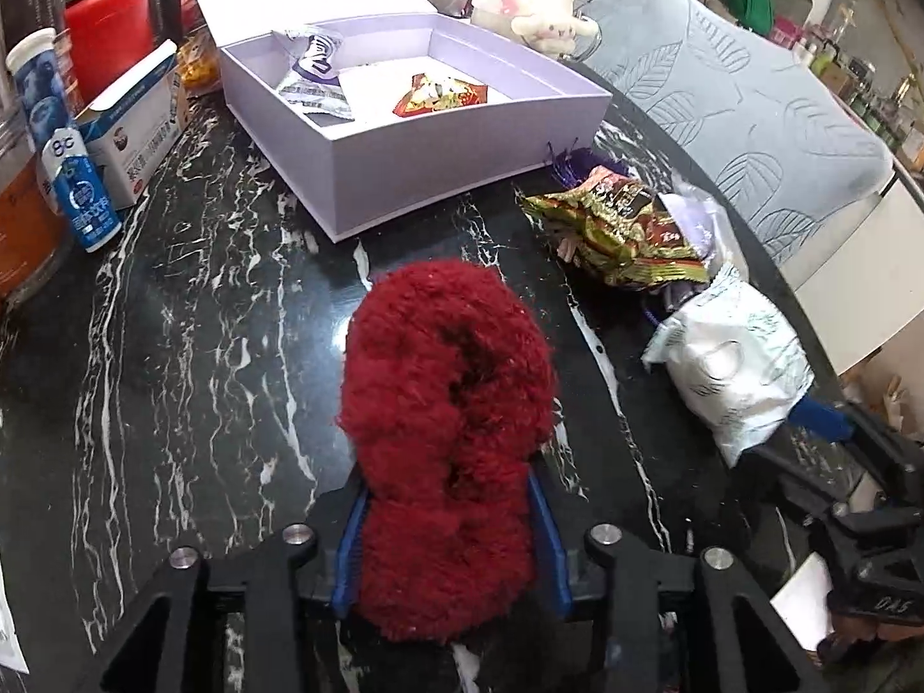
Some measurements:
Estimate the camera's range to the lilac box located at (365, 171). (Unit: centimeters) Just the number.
16.1
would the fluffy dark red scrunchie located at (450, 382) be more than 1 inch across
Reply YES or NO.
YES
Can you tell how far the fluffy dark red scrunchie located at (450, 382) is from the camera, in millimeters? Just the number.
97
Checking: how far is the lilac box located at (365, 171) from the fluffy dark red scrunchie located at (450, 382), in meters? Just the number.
0.117
